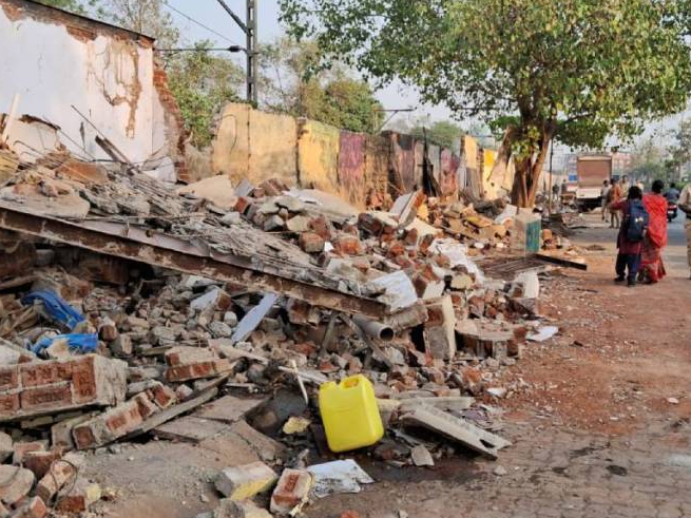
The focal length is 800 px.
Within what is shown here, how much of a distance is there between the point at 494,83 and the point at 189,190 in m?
10.1

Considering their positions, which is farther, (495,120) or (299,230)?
(495,120)

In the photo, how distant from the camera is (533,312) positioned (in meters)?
9.02

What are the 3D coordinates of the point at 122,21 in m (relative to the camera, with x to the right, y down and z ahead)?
(-8.13, -8.73, 30.14)

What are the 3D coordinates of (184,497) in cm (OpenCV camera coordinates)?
(-82, 121, 419)

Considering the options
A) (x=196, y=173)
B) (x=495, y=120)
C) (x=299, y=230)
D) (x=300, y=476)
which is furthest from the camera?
(x=495, y=120)

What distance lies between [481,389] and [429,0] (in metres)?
13.2

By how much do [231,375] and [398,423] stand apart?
55.5 inches

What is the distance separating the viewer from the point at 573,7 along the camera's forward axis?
48.8 ft

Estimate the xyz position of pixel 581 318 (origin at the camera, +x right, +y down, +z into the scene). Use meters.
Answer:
(2.78, 0.70, 9.23)

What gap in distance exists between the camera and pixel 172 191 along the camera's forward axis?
9126 mm

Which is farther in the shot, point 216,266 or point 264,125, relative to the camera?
point 264,125

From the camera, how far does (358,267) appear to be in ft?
25.9

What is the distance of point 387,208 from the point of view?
19.0 m

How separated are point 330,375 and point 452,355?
50.9 inches

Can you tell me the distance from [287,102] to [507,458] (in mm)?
36143

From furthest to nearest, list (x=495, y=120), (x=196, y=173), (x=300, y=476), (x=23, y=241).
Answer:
1. (x=495, y=120)
2. (x=196, y=173)
3. (x=23, y=241)
4. (x=300, y=476)

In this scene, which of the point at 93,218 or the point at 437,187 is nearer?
the point at 93,218

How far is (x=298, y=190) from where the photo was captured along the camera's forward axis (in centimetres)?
1299

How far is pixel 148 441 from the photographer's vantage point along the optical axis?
4.90m

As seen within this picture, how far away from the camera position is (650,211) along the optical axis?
11.6m

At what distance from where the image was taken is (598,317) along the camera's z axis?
9297 millimetres

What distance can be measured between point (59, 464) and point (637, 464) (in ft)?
10.4
